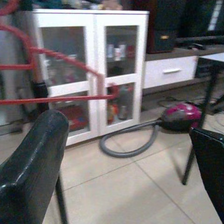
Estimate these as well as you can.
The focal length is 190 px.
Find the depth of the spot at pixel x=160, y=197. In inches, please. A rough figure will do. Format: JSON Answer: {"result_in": 37}
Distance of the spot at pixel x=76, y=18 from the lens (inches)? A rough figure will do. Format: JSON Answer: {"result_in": 37}
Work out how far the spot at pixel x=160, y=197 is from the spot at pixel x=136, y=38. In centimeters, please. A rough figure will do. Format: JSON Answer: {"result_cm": 90}
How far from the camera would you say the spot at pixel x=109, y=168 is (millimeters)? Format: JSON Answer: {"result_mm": 1105}
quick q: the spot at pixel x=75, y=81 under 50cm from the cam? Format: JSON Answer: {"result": false}
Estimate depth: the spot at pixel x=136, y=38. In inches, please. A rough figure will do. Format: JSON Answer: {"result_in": 45}
